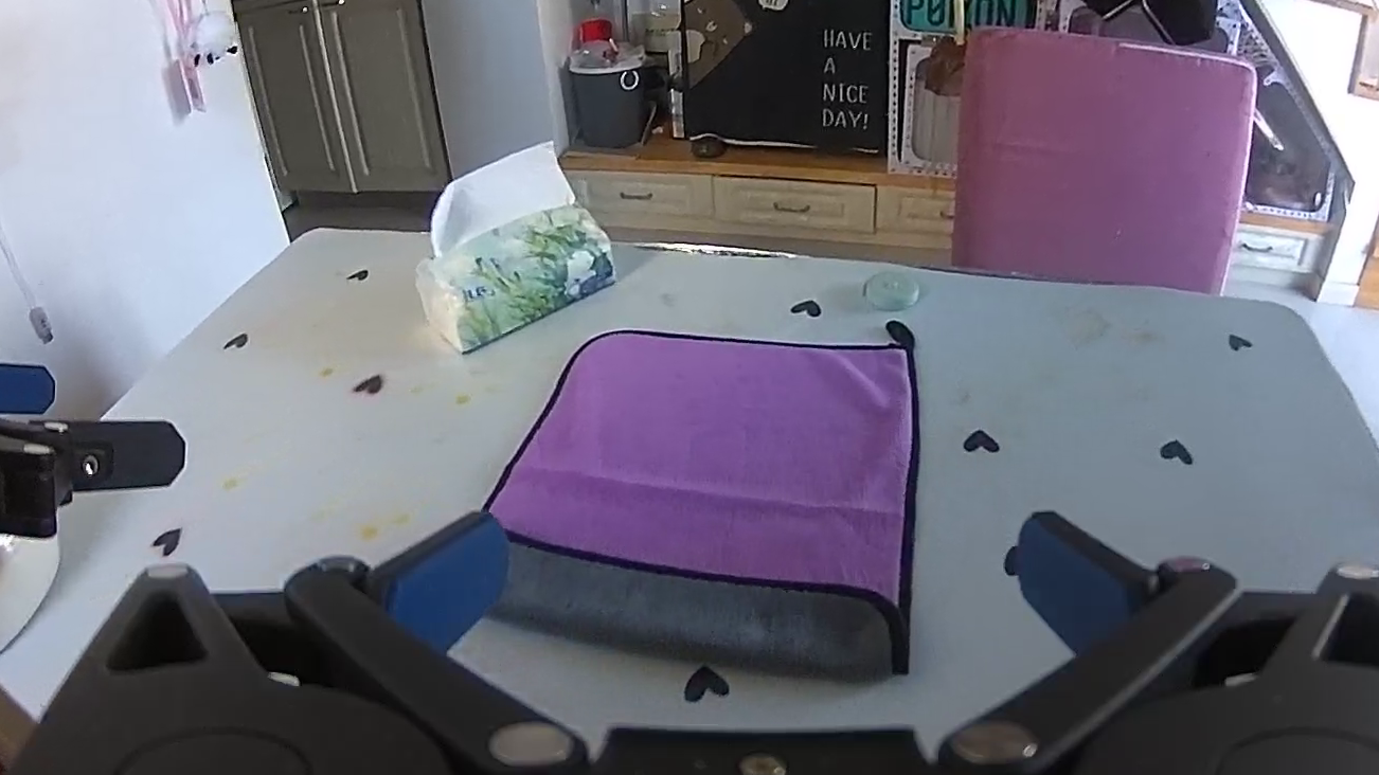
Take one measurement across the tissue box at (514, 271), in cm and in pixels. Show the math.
Actual size ≈ 9.0 cm
Opposite edges: (495, 229), (536, 318)
Apparent size = sqrt((536 - 495)^2 + (318 - 229)^2) = 98 px
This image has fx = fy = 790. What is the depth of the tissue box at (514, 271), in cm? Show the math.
Distance from the camera = focal length * actual size / apparent size = 790 * 9.0 / 98 = 72.6 cm
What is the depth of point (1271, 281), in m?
2.086
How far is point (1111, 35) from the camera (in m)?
1.774
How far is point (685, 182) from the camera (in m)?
2.303
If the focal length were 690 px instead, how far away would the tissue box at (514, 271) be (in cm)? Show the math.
Distance from the camera = focal length * actual size / apparent size = 690 * 9.0 / 98 = 63.4 cm
